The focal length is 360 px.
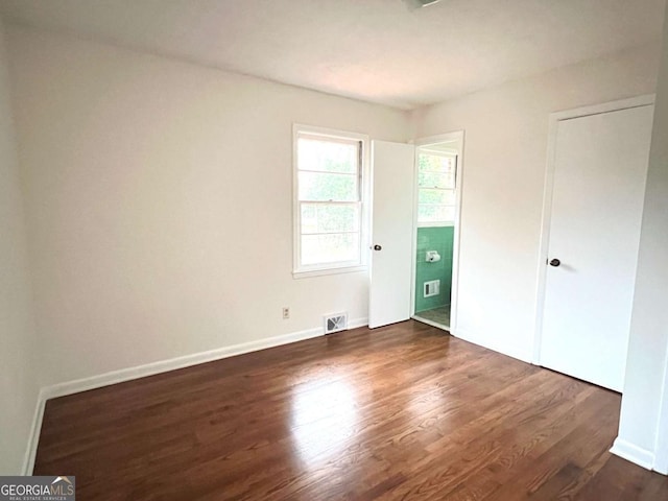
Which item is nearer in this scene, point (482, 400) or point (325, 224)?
point (482, 400)

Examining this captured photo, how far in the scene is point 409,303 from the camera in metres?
4.36

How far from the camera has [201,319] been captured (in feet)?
10.2

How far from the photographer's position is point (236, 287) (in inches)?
128

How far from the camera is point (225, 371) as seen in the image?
9.84ft

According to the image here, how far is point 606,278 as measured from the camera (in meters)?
2.69

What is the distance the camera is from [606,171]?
2641 mm

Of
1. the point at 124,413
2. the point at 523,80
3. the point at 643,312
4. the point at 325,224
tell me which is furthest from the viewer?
the point at 325,224

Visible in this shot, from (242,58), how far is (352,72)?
0.88 metres

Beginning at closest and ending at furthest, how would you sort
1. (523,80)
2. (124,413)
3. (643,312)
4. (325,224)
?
1. (643,312)
2. (124,413)
3. (523,80)
4. (325,224)

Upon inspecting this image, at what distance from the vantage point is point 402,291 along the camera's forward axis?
4.24 meters

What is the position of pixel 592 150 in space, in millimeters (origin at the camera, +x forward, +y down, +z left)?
(2717, -744, -1929)

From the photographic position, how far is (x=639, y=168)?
248 centimetres

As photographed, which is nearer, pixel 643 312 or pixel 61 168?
pixel 643 312

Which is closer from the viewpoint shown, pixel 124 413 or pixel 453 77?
pixel 124 413

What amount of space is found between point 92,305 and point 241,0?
2254mm

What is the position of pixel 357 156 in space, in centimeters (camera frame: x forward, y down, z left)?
(396, -103, -26)

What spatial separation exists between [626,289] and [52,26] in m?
4.23

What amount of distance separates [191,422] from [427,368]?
1850 millimetres

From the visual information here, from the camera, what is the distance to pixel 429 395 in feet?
8.62

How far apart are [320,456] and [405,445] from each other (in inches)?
19.2

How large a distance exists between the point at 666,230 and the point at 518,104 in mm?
1766

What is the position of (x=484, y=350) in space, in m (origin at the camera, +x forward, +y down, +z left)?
(3.49, 0.96, -1.45)
